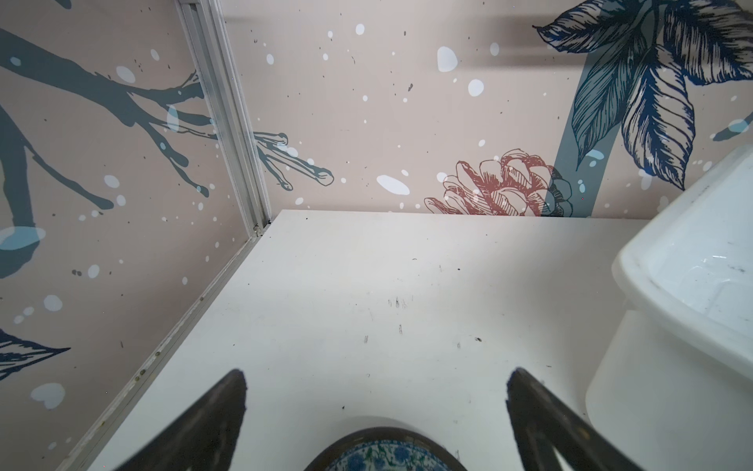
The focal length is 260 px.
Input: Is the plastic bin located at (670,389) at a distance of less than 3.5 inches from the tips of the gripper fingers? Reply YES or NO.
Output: NO
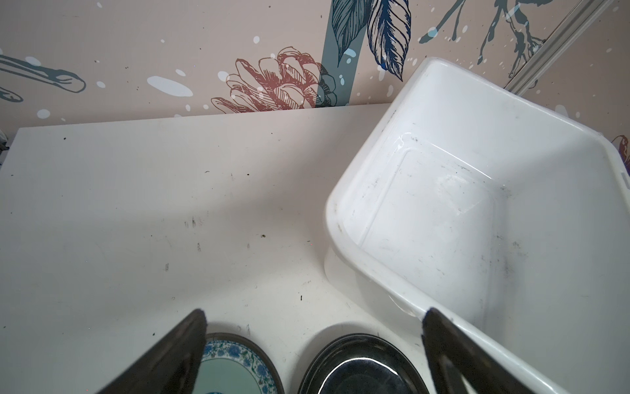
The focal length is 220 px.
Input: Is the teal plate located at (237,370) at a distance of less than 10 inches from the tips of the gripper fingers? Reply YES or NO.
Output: YES
